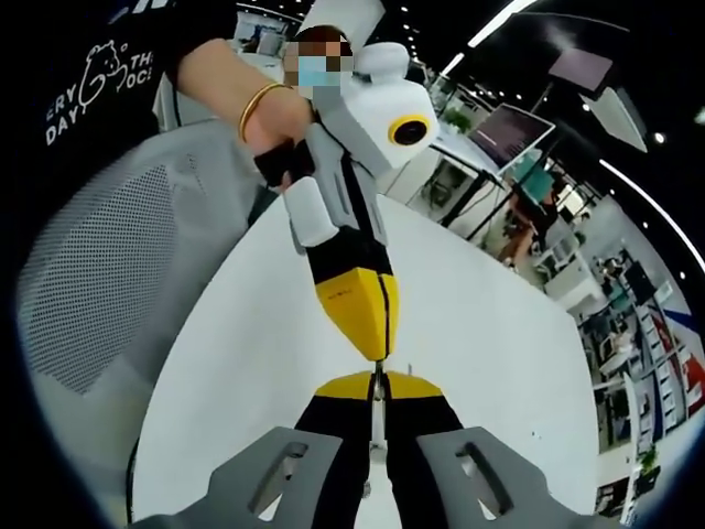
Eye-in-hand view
What is the true 3D distance from the surface at (249, 412) to the surface at (513, 192) in cm? roughly 191.4 cm
What is the true 3D distance from the surface at (537, 430) to the surface at (516, 128) in cm? roughly 78.8 cm
What is the true 3D distance from the surface at (391, 165) to the surface at (318, 467) in cm? roughly 17.7 cm
How far from the camera would you say the surface at (391, 165) is in cm? roughly 16.2 cm
camera to the surface at (537, 430) distance pls
[cm] roughly 28.8 cm
Is the surface at (516, 128) more than 120 cm from where the picture was taken? Return a boolean. false
What is the distance between the camera and the surface at (318, 467) in cm? roughly 4.2 cm
